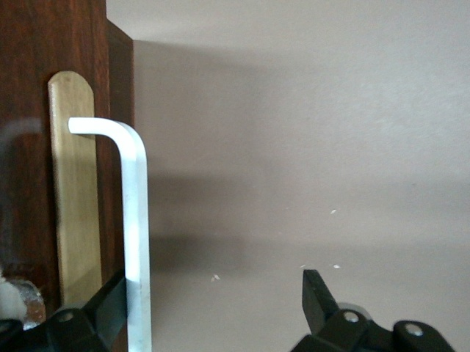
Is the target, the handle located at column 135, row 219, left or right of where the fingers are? For alignment with the handle located at column 135, row 219, the direction of travel is left.
